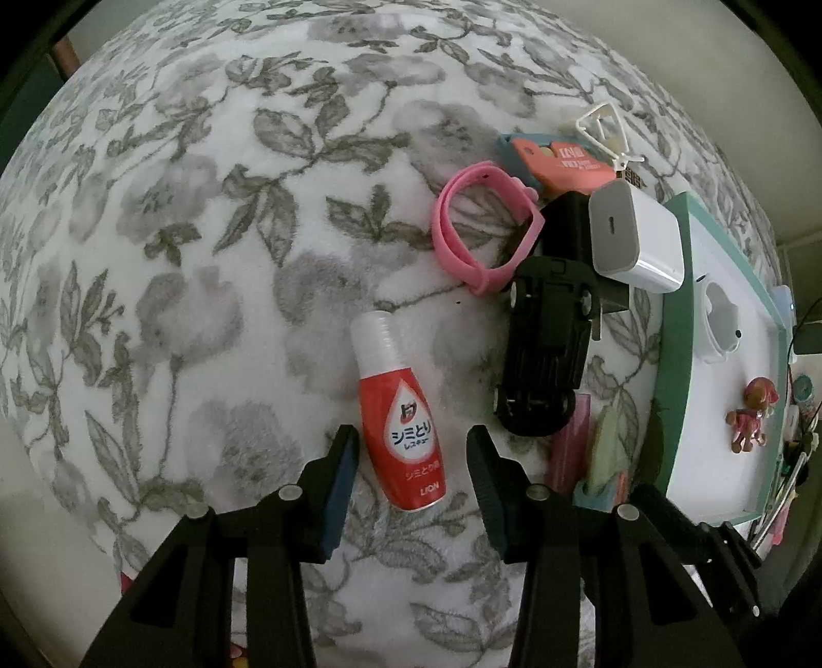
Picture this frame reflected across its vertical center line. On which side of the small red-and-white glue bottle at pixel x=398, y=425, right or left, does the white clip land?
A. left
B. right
A.
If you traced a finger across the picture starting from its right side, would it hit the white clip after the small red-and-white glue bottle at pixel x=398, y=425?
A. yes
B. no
B.
